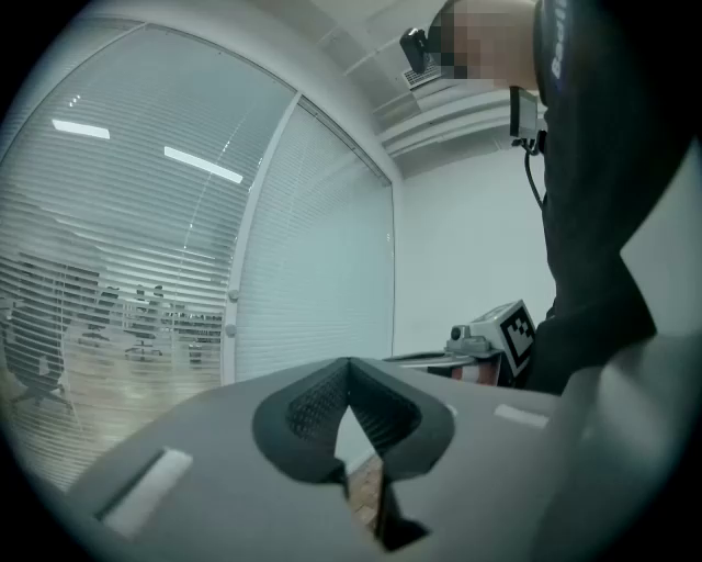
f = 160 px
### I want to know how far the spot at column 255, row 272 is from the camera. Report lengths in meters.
0.49 m

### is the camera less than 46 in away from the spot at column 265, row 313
Yes

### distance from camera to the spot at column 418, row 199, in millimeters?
1369 mm

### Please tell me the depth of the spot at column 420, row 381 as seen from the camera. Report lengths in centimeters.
7 cm

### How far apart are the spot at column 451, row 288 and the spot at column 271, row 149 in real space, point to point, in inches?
50 in

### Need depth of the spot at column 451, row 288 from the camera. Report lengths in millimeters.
1045 mm

